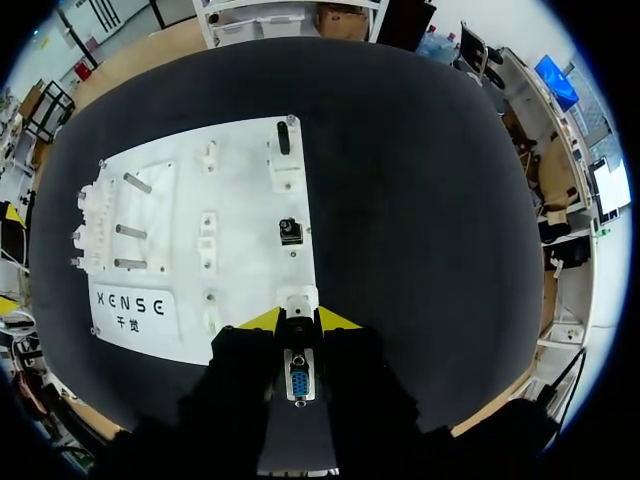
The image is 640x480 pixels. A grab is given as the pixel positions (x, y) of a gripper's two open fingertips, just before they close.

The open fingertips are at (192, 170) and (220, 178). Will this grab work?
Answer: No

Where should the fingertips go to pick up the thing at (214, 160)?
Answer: [[200, 153], [229, 156]]

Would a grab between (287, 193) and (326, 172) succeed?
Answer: No

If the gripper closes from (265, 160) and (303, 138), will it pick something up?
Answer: Yes

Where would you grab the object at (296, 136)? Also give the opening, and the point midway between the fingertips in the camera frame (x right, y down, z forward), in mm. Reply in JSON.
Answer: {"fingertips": [[257, 150], [311, 152]], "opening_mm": 48, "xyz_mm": [-21, -72, 174]}

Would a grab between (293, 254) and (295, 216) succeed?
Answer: Yes

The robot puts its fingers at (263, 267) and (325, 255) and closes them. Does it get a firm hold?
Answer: No

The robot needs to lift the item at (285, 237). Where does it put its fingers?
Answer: [[269, 235], [314, 234]]

